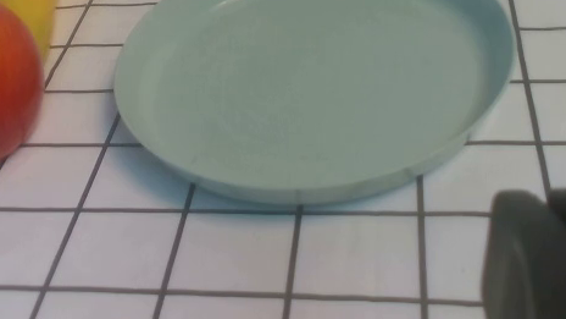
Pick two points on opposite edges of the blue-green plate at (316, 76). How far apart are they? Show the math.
Physical span ≈ 18.8 cm
Opposite edges: (118, 110), (513, 38)
Span in pixels = √((513 − 118)² + (110 − 38)²) = 402 px
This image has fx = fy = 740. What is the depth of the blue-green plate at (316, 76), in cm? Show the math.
Distance from the camera = focal length × physical span ÷ span in pixels = 740 × 18.8 ÷ 402 = 34.6 cm
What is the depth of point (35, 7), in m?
0.401
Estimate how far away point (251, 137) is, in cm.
33.8
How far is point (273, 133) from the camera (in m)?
0.338
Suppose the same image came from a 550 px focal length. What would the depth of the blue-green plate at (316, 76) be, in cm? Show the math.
Distance from the camera = focal length × physical span ÷ span in pixels = 550 × 18.8 ÷ 402 = 25.7 cm
